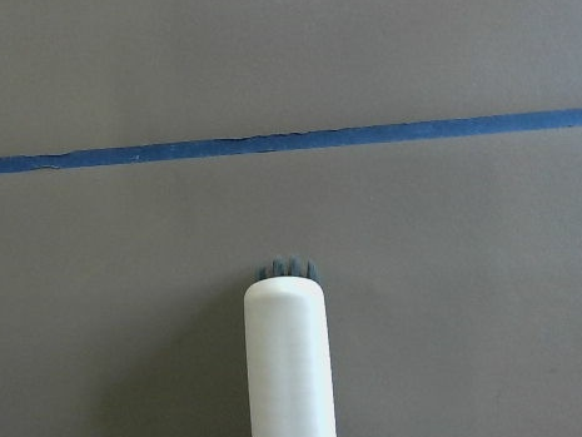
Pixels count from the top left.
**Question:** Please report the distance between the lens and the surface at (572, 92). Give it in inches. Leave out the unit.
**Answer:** 13.0

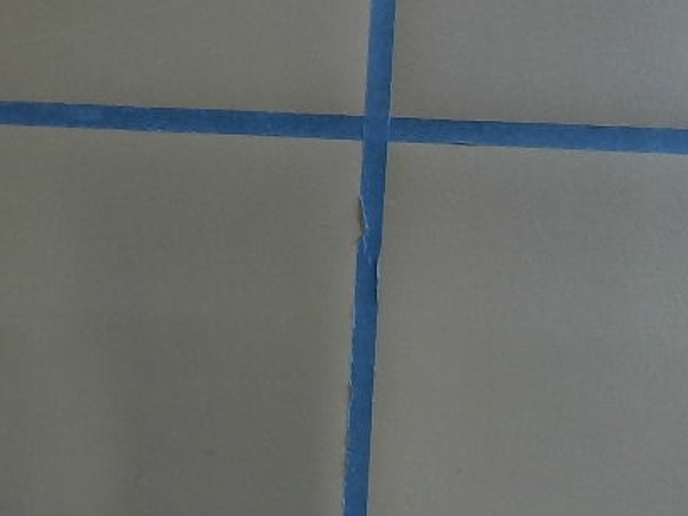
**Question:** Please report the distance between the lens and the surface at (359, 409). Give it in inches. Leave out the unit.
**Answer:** 12.7

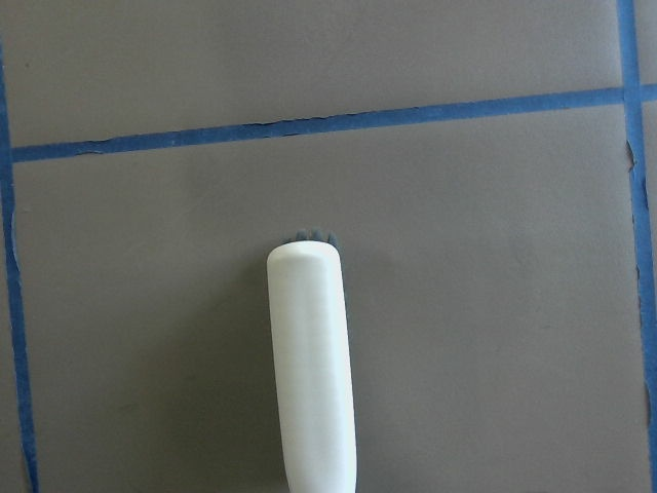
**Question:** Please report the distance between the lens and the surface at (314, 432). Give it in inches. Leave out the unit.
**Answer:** 9.7

